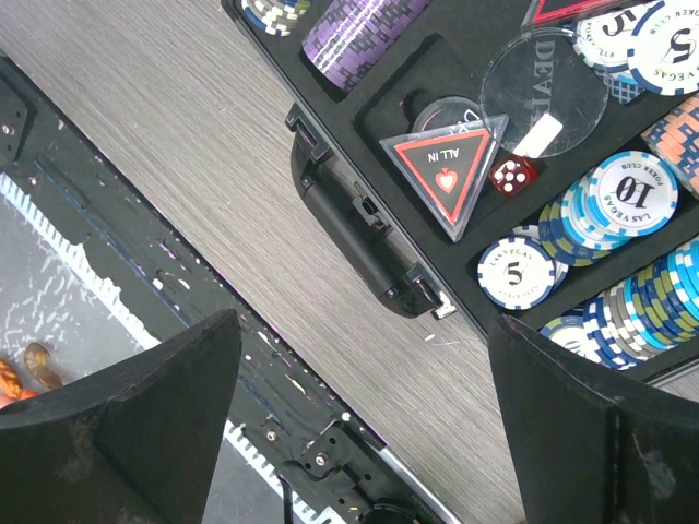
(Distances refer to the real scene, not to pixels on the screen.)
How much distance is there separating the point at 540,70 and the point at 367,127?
0.326 ft

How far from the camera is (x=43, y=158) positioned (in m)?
0.483

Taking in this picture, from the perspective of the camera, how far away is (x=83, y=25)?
16.56 inches

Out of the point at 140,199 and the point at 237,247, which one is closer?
the point at 237,247

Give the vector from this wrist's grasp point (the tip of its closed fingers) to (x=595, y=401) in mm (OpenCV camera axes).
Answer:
(38, 4, -71)

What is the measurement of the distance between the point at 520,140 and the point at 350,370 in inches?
8.80

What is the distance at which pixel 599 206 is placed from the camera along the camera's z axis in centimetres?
21.4

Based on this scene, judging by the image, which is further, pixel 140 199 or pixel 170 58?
pixel 140 199

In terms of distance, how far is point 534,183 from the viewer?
23.3cm

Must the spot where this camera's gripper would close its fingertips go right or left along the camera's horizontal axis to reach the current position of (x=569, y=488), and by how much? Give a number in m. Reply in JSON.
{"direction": "right", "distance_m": 0.038}

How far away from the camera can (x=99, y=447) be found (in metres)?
0.075

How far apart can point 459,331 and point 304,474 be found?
0.195 m

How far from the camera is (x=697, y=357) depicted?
0.214m

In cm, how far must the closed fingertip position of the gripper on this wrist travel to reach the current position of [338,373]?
24.1

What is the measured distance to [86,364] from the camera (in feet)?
1.723

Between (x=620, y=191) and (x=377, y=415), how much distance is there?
0.800 ft

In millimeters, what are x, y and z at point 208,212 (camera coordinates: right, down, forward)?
(-118, -42, 404)

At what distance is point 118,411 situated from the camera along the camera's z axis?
80 millimetres

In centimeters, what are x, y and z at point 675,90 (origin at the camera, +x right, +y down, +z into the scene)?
(14.0, -7.4, 19.4)

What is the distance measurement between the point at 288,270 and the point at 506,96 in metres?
0.216

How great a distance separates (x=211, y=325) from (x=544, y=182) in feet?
0.581

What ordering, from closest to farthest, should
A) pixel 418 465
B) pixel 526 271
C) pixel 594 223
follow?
pixel 594 223 → pixel 526 271 → pixel 418 465

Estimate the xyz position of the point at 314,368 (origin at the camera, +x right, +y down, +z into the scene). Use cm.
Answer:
(-2.9, 8.7, 38.9)

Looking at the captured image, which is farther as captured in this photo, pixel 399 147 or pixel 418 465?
pixel 418 465

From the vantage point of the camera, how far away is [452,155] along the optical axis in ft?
0.821

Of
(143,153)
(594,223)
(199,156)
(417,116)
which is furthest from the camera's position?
(143,153)

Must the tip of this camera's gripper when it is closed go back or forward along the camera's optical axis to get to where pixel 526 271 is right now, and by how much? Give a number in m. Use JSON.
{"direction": "forward", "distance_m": 0.096}
